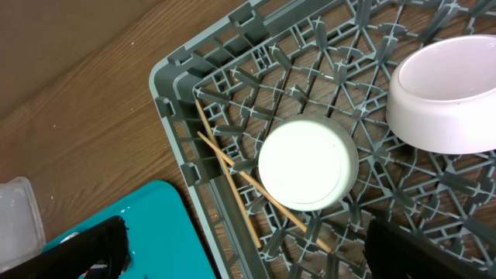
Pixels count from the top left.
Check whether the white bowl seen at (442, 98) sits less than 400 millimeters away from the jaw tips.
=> Yes
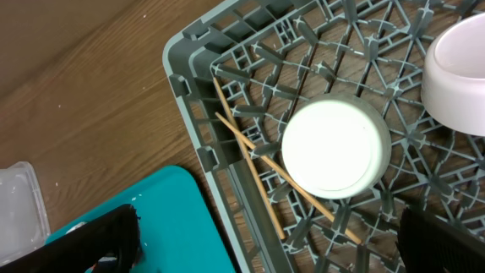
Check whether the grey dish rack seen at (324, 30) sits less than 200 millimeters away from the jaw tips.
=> No
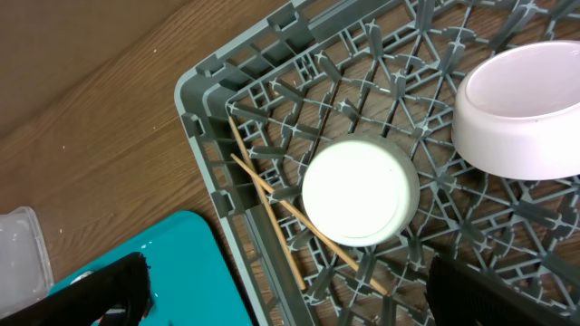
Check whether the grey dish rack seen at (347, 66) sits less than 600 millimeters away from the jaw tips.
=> Yes
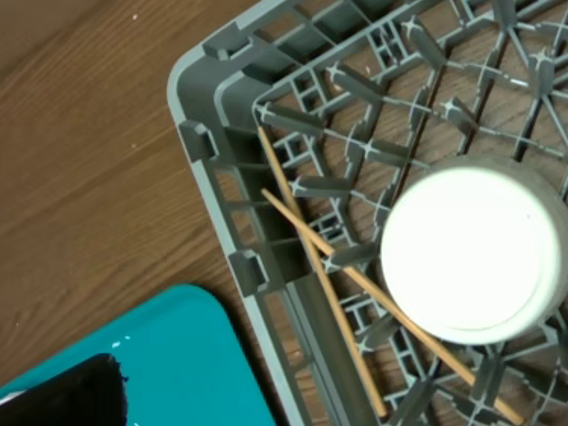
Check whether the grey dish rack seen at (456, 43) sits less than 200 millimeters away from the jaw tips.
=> No
